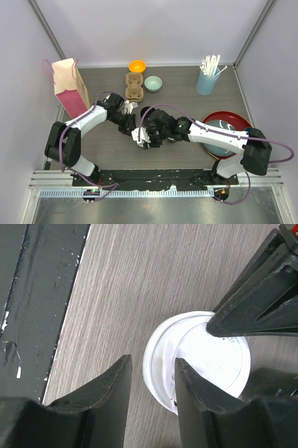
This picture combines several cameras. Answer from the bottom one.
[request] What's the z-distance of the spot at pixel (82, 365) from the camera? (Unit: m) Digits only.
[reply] 0.266
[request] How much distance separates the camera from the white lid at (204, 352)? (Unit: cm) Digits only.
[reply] 18.0
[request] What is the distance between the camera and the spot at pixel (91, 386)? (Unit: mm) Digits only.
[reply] 94
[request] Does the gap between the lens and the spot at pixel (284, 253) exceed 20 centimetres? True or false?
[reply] False.
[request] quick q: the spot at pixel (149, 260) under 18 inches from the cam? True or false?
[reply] True.
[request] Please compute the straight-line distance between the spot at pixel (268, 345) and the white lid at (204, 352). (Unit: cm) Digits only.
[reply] 16.2
